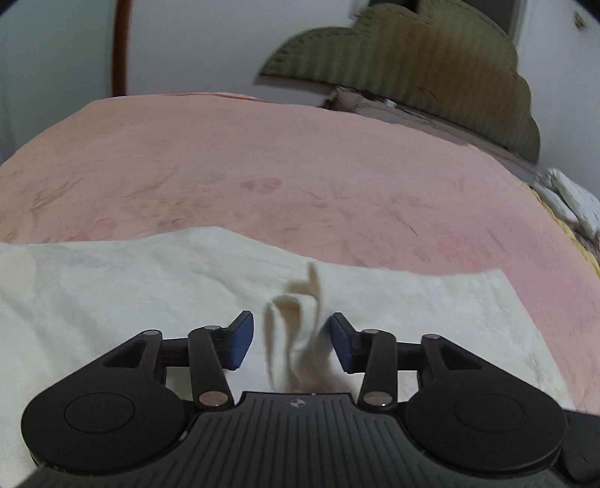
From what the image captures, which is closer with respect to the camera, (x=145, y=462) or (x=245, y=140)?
(x=145, y=462)

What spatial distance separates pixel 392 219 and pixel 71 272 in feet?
1.03

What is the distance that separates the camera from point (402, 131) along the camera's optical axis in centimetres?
61.9

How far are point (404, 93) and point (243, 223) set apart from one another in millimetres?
1364

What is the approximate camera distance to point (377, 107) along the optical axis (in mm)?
1034

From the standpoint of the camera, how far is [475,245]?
0.30 meters

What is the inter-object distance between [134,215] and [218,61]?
4.085 ft

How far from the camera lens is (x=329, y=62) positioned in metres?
1.10

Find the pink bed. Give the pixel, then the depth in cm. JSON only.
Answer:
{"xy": [263, 150], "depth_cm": 36.7}

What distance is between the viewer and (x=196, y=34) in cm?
96.2

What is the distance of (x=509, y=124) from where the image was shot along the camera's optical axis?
126.3cm

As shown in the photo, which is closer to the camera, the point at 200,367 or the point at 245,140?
the point at 200,367

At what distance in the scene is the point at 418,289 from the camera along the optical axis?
220mm

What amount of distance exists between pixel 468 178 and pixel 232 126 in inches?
18.33

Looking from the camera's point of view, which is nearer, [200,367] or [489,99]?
[200,367]

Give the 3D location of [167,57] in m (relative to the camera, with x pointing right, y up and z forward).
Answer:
(-0.638, 0.943, 1.014)

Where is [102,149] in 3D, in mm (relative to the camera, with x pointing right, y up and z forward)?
(-253, 131, 281)

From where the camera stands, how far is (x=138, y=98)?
0.46 m
